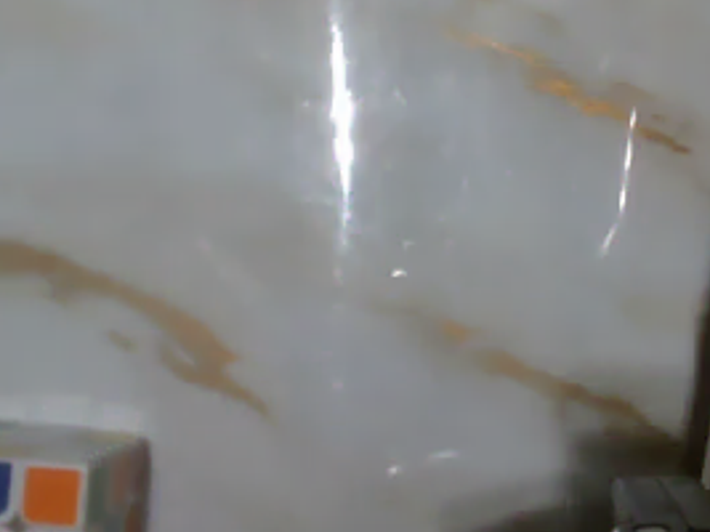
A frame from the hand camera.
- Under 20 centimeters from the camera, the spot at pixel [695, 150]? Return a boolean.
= False
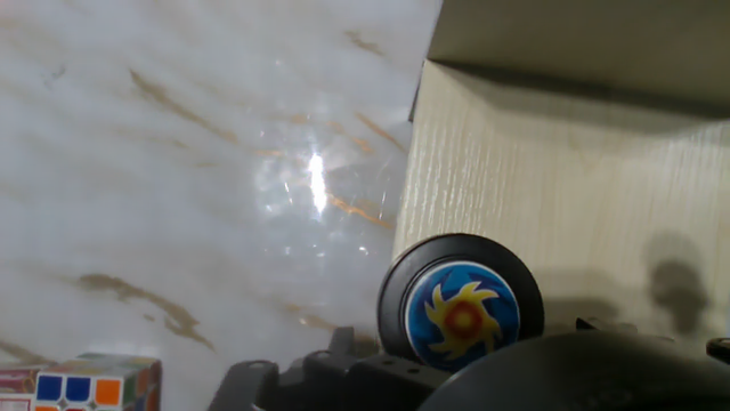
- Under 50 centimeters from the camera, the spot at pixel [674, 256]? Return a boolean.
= True
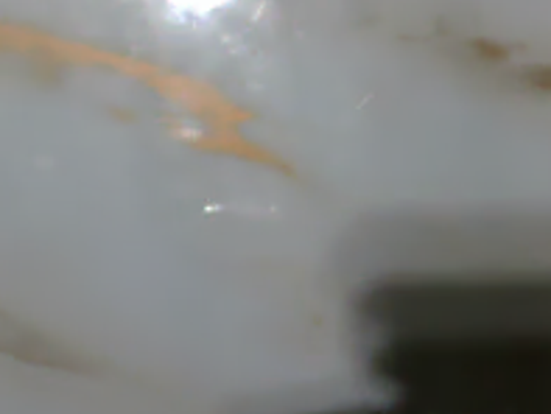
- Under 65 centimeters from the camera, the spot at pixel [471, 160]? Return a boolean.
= True
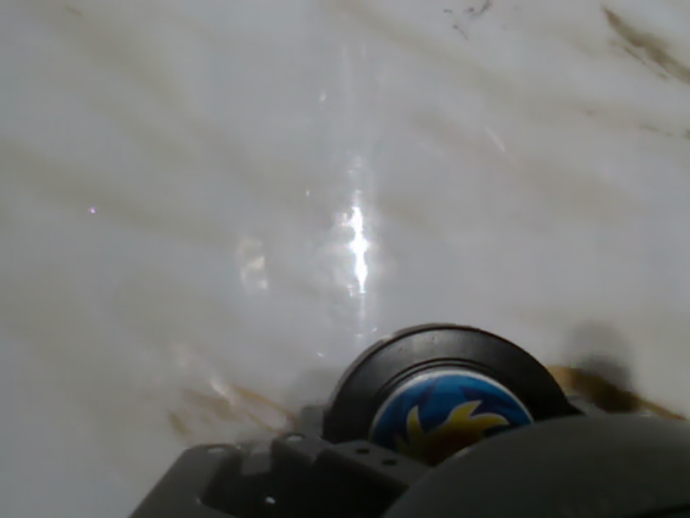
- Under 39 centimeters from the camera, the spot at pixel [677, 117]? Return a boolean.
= True
